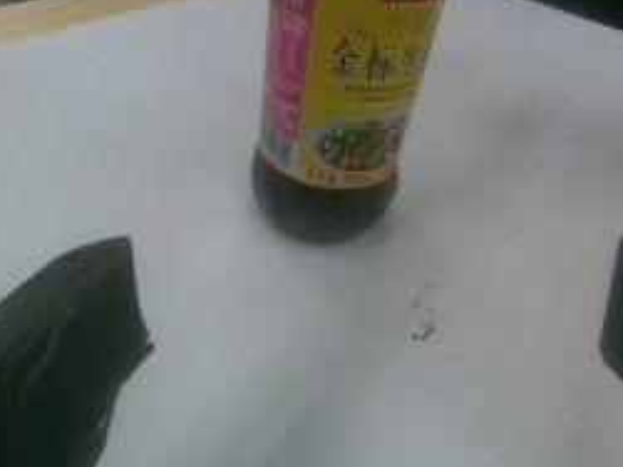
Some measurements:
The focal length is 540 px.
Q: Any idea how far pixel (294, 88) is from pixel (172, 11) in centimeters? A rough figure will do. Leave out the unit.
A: 25
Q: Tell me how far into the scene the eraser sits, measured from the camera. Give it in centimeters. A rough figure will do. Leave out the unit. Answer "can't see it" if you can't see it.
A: can't see it
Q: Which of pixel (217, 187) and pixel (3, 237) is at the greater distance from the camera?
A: pixel (217, 187)
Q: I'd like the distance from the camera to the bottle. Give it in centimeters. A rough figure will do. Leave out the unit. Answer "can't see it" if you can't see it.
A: 18
